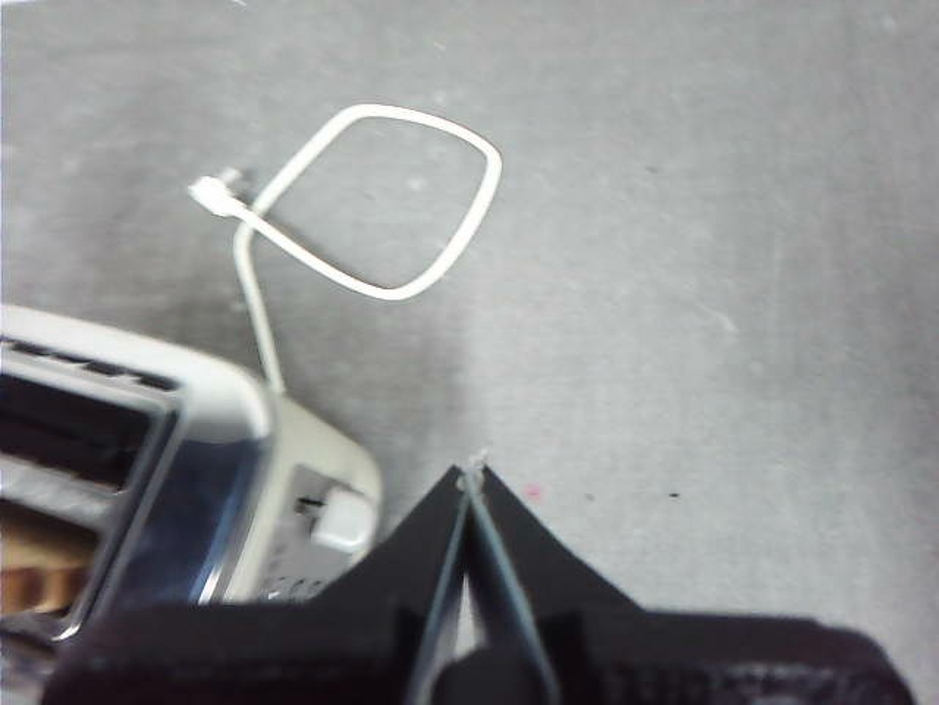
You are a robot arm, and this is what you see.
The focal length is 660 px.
The range from the camera to the button at (342, 517) is 302 millimetres.
Width-wise, the button at (342, 517) comes in at 28 millimetres.
